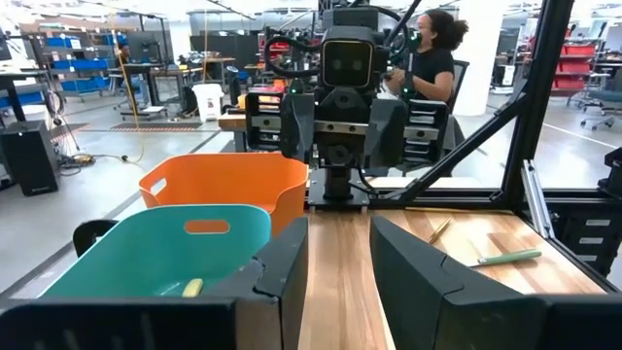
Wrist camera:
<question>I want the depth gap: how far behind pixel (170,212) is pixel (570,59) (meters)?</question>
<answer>4.71</answer>
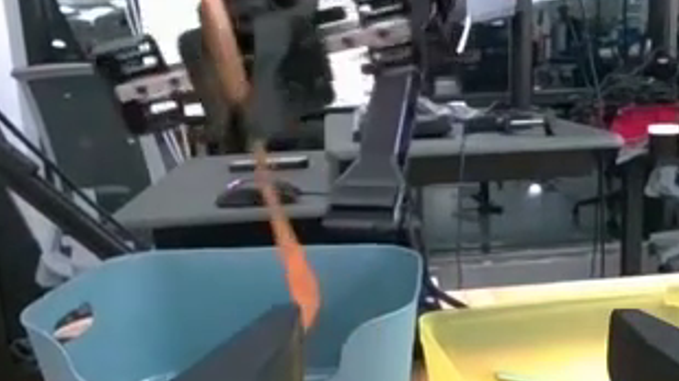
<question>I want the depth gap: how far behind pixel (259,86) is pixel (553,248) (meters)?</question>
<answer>3.34</answer>
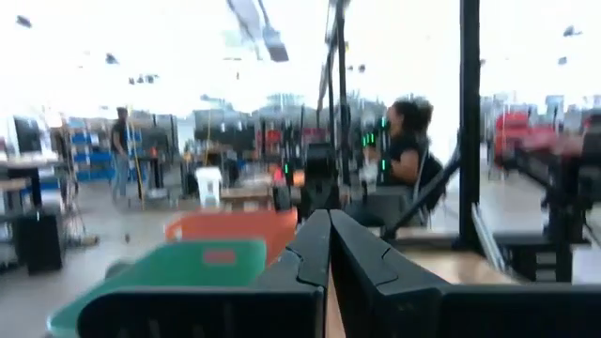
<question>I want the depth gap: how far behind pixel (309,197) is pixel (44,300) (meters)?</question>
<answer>1.71</answer>
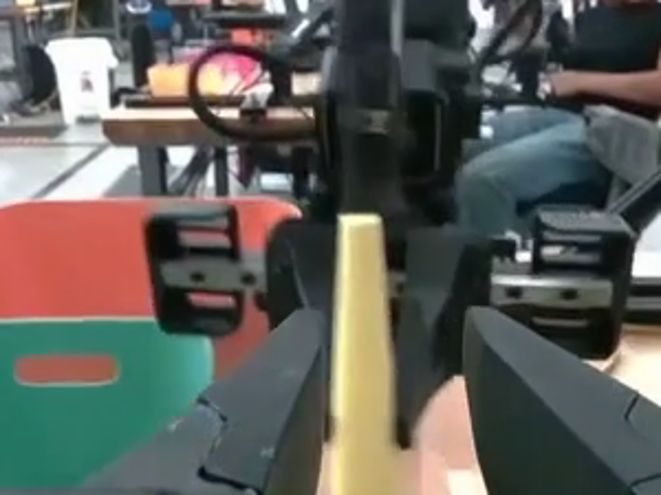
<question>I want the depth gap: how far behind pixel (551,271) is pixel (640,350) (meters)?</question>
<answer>0.35</answer>
